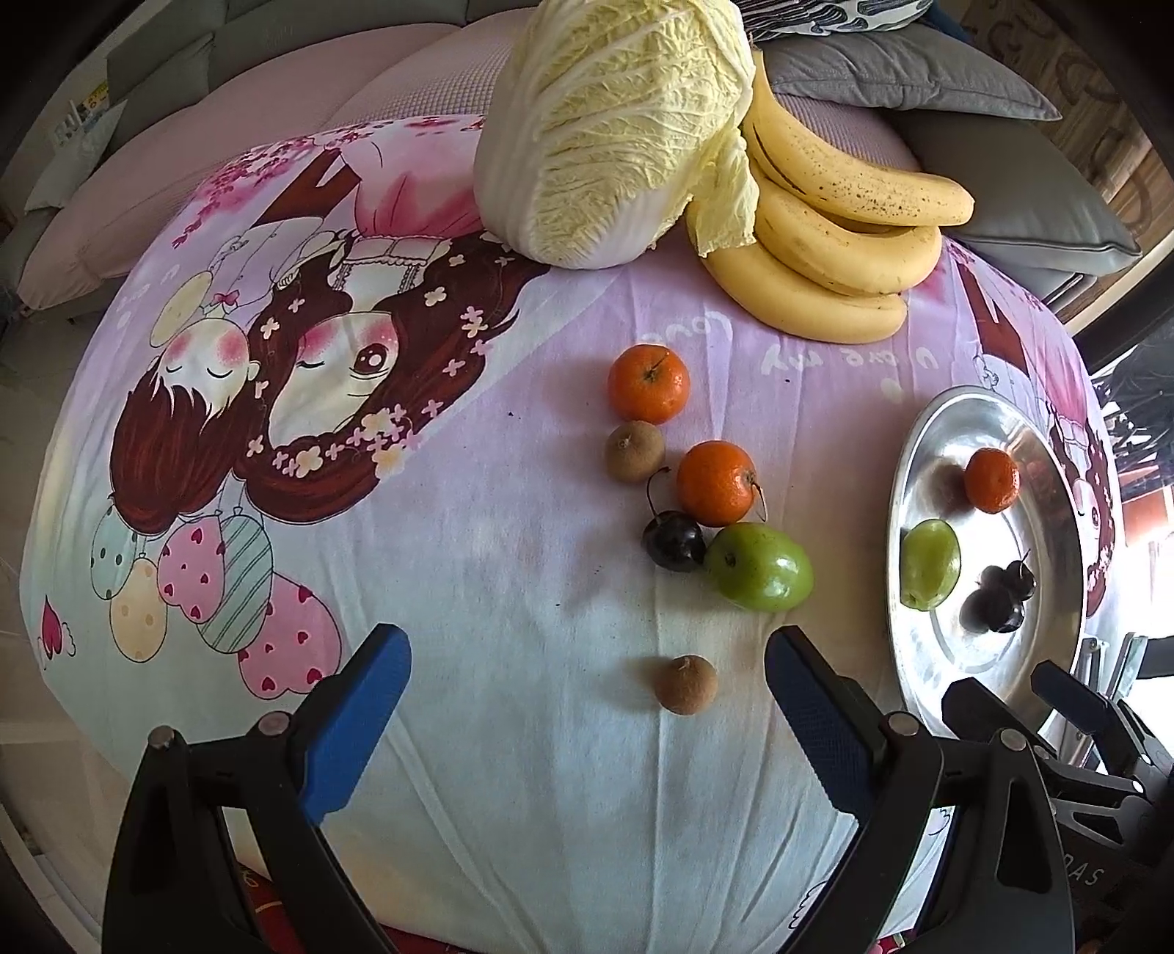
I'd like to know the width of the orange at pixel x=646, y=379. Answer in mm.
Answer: 36 mm
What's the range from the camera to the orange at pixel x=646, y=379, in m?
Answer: The depth is 0.188 m.
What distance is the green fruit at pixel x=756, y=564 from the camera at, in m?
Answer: It's roughly 0.164 m from the lens.
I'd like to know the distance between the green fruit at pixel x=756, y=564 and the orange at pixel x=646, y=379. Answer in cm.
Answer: My estimate is 9.1 cm.
